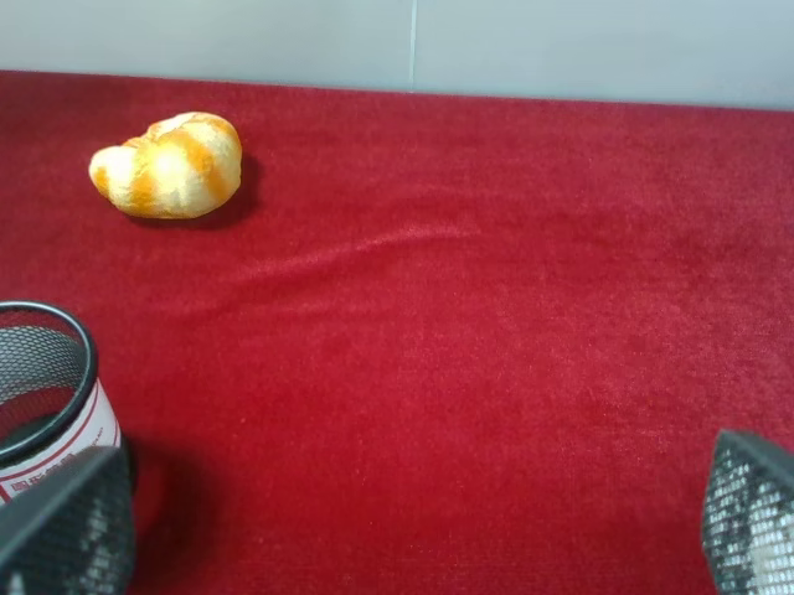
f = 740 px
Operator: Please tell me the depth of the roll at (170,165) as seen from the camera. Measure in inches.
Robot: 20.6 in
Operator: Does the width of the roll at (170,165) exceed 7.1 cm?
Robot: Yes
